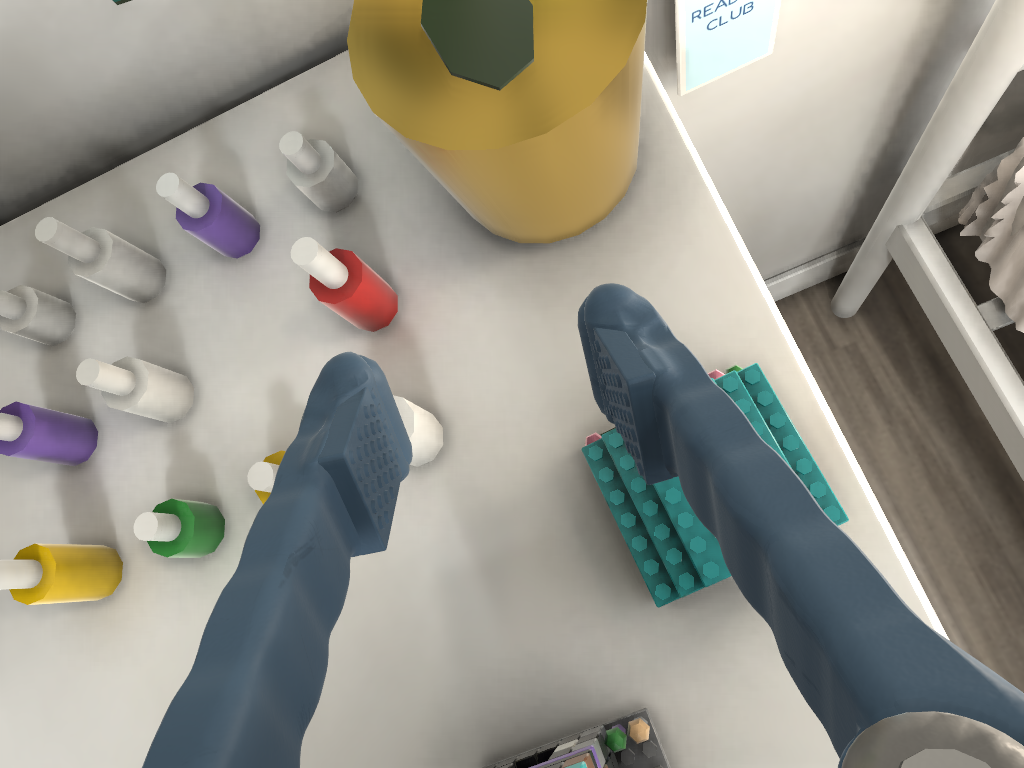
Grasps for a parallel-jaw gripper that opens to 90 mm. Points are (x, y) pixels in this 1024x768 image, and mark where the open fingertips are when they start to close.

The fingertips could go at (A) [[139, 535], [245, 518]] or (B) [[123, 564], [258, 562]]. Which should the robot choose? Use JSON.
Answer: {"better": "A", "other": "slips"}

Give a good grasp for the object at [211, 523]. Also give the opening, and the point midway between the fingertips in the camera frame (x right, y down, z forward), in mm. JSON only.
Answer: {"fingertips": [[186, 592], [201, 468]], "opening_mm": 57, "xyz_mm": [-148, 68, 341]}

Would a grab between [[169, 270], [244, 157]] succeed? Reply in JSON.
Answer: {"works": true}

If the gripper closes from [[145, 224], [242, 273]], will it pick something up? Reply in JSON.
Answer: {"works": false, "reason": "slips"}

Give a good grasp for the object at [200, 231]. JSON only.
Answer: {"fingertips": [[181, 255], [240, 177]]}

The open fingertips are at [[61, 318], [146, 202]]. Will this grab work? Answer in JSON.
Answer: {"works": true}

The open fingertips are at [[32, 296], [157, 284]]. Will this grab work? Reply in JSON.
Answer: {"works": false, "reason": "slips"}

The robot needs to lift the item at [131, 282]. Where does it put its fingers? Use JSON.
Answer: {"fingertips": [[74, 298], [124, 214]]}

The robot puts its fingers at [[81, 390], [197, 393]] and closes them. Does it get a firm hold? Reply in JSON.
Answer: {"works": true}

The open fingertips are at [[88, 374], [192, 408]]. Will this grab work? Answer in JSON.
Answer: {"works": true}

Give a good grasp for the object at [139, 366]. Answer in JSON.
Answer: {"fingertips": [[121, 435], [158, 341]]}

